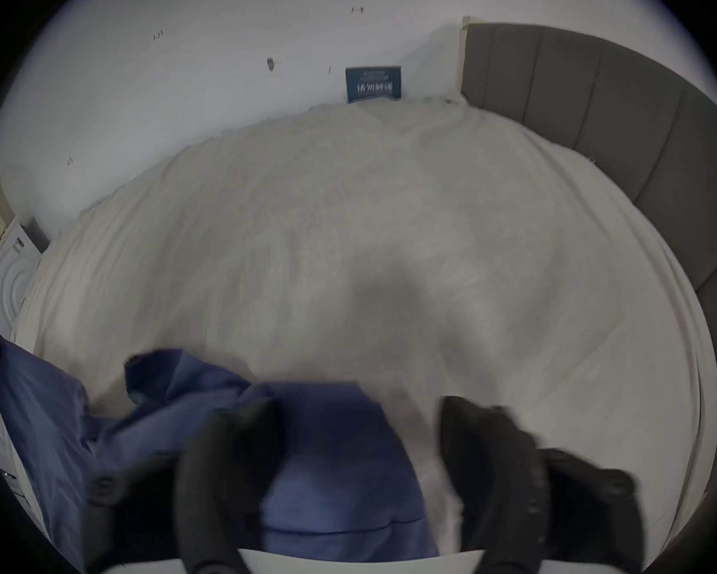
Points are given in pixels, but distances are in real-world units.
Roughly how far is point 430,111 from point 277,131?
34.7 cm

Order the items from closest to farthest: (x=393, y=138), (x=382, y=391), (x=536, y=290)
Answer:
1. (x=382, y=391)
2. (x=536, y=290)
3. (x=393, y=138)

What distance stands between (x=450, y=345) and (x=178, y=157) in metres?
0.787

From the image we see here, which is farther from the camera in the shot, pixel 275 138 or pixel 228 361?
pixel 275 138

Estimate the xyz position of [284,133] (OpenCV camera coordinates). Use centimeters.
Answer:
(-15.0, -31.0, 39.8)

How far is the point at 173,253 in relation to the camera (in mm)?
202

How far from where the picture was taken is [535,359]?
0.115 metres

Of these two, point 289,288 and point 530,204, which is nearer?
point 289,288

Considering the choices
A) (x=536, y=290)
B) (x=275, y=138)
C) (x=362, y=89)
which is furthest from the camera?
(x=362, y=89)

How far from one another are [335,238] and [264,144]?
1.095 feet

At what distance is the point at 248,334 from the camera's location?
142mm

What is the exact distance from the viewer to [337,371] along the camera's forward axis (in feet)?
0.413

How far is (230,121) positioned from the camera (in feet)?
1.897

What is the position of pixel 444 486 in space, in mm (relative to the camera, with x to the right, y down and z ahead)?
(44, 102, 86)

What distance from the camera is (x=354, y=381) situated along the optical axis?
0.401 feet

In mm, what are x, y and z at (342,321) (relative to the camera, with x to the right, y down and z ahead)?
(-10, 21, 143)

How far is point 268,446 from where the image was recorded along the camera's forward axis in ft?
0.274

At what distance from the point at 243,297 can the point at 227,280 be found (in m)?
0.027

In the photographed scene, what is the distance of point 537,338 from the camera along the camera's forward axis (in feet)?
0.400

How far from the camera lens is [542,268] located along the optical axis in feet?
0.491

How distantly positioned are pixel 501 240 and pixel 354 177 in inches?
6.26

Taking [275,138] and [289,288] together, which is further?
[275,138]

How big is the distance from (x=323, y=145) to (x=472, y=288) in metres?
0.302
